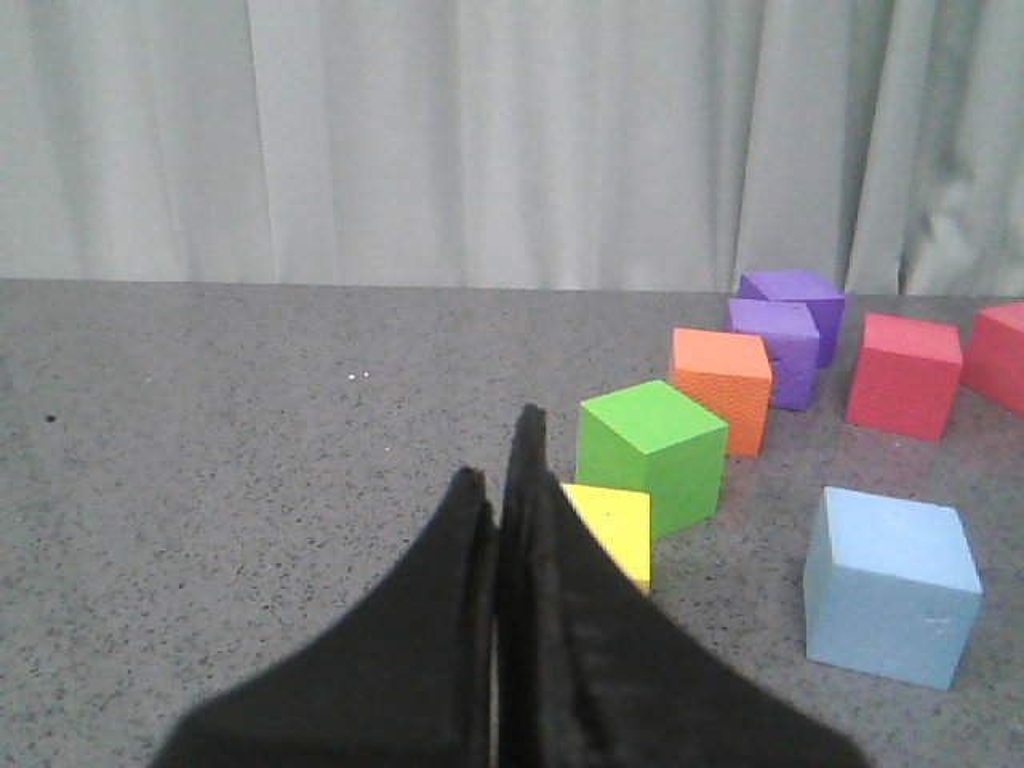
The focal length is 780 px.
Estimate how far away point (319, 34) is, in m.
0.678
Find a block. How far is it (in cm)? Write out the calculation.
Location: (890, 575)
Edge pixels: (873, 673), (910, 501)
Apparent size = √((910 − 873)² + (673 − 501)²) = 176 px
Real size ≈ 8.2 cm
Distance from the camera = focal length × real size / apparent size = 780 × 8.2 / 176 = 36.3 cm
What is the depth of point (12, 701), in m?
0.341
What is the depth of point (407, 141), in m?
0.717
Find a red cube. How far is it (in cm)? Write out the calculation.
Location: (908, 360)
Edge pixels: (895, 431), (918, 320)
Apparent size = √((918 − 895)² + (431 − 320)²) = 113 px
Real size ≈ 8.2 cm
Distance from the camera = focal length × real size / apparent size = 780 × 8.2 / 113 = 56.6 cm
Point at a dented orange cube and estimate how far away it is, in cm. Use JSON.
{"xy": [720, 368], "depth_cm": 49.8}
